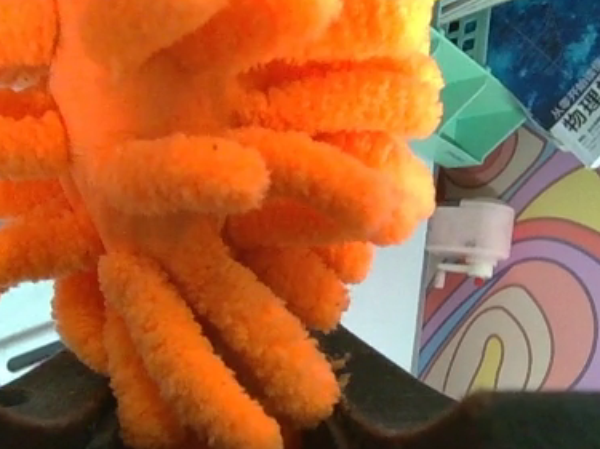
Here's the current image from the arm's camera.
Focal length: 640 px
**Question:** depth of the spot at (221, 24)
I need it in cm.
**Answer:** 6.7 cm

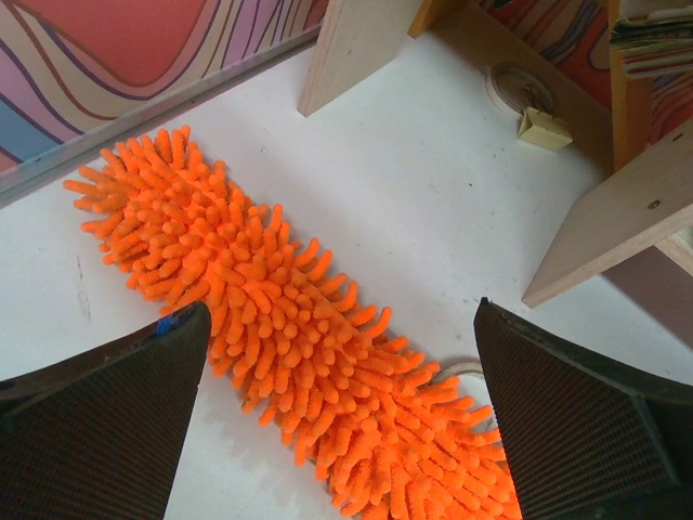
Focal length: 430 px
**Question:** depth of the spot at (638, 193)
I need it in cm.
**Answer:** 30.8 cm

